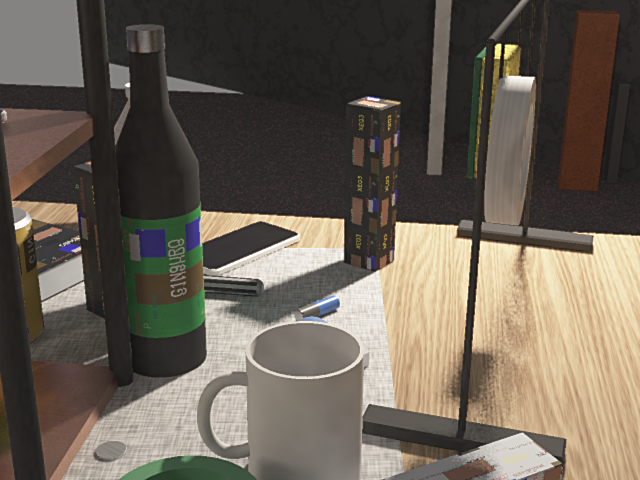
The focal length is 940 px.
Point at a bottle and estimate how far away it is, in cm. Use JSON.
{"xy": [159, 220], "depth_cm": 78.0}
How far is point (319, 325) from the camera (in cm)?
70.8
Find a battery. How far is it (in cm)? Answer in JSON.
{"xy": [318, 308], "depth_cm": 94.0}
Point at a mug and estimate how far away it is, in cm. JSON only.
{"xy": [294, 407], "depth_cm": 64.2}
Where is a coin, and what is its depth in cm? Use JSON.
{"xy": [110, 450], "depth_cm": 73.1}
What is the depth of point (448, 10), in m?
3.728
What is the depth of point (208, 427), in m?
0.673
